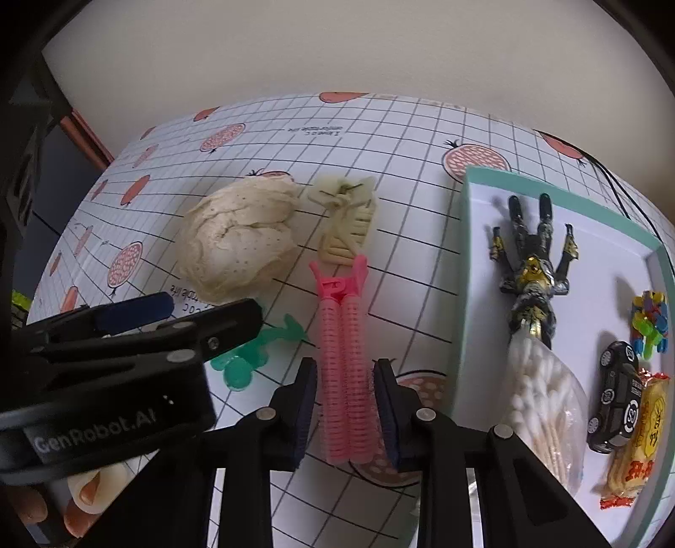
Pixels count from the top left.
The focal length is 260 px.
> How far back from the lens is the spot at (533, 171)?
17.4 centimeters
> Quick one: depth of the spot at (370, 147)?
21.3 centimeters
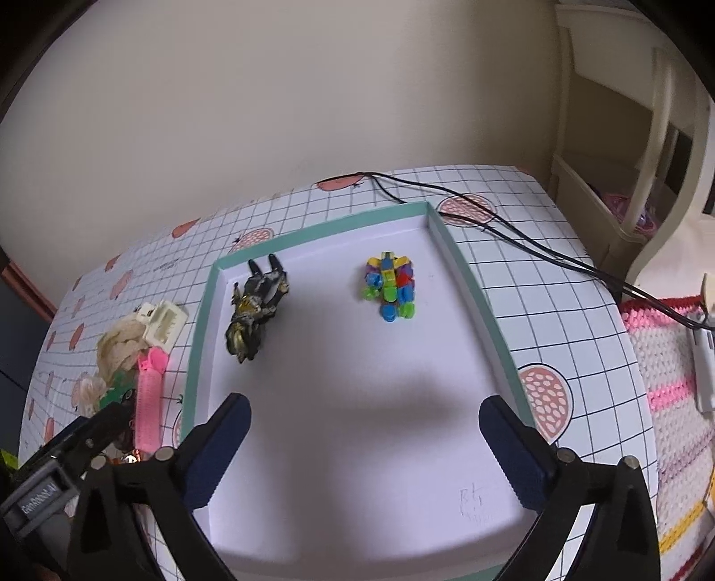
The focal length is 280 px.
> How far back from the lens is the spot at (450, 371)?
17.9 centimeters
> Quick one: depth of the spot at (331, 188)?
34.7 centimeters
